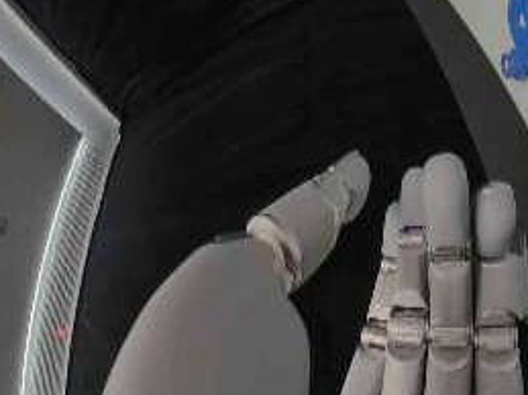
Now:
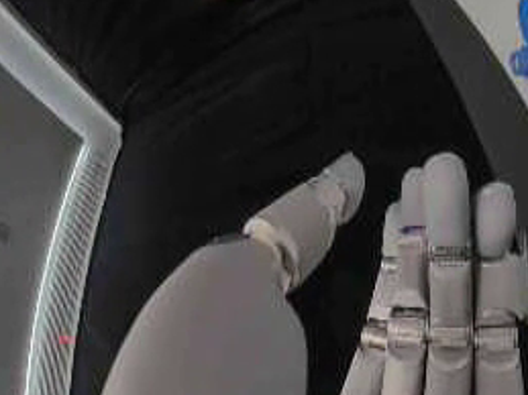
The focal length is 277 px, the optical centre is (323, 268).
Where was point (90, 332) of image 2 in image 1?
[89, 331]
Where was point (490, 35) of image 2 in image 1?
[482, 38]
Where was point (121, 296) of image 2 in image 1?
[118, 292]
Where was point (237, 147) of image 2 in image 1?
[235, 145]
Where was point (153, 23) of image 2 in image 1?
[153, 20]
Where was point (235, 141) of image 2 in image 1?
[233, 139]
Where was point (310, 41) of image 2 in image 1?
[309, 41]
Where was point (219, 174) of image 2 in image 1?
[217, 171]
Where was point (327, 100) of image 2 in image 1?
[325, 100]
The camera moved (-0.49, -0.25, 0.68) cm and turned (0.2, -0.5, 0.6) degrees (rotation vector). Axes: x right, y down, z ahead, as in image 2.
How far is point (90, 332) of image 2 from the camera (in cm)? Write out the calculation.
In image 1: (89, 331)
Lens distortion: too large to triangulate
Depth ≈ 117.2 cm
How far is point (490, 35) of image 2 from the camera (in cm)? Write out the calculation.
In image 1: (482, 38)
Lens distortion: too large to triangulate
Depth ≈ 21.9 cm
